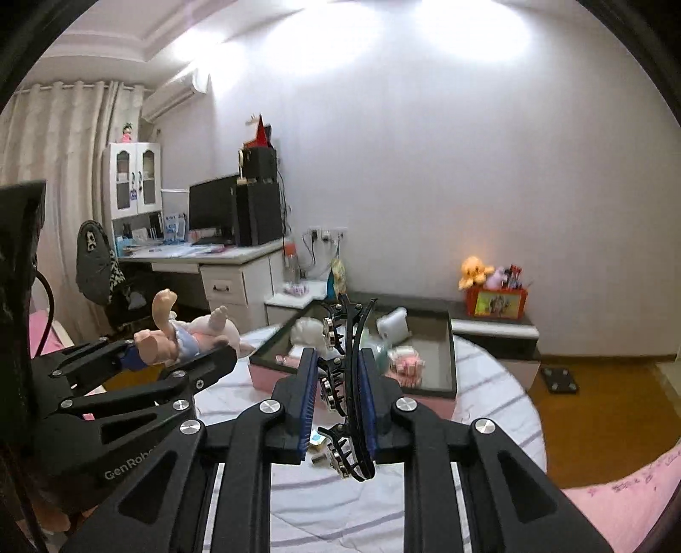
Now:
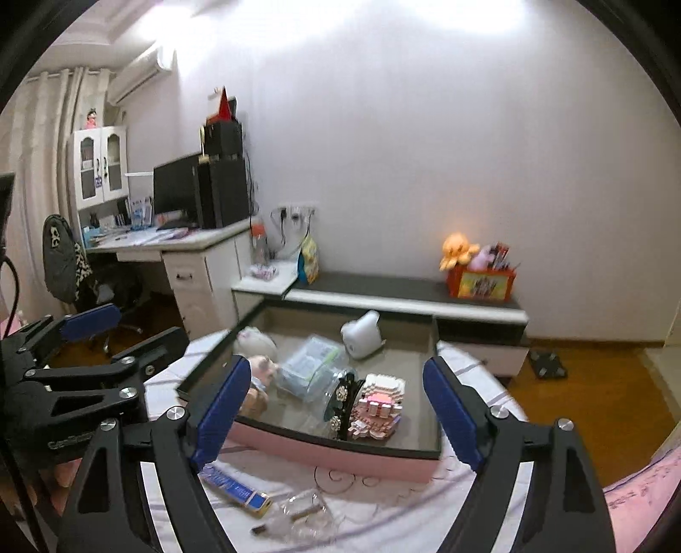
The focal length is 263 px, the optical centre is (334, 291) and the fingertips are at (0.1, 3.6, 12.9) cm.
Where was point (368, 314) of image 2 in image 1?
[398, 311]
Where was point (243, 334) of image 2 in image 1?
[300, 322]
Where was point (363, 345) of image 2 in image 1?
[395, 332]
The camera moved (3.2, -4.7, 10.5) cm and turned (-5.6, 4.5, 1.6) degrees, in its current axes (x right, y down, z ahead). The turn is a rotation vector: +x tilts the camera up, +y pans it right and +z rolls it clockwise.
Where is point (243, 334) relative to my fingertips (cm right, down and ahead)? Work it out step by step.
Match in image 1: (300, 322)
Lens distortion: too large to triangulate
Depth by eye ≈ 35.0 cm
Right of the camera ≈ -12.9 cm
Down from the camera ≈ 6.0 cm
From the fingertips = (right, down, depth) - fingertips = (-12.9, 6.0, 35.0) - (0.1, 3.6, 12.9) = (-13.0, 2.4, 22.1) cm
Between the fingers? no
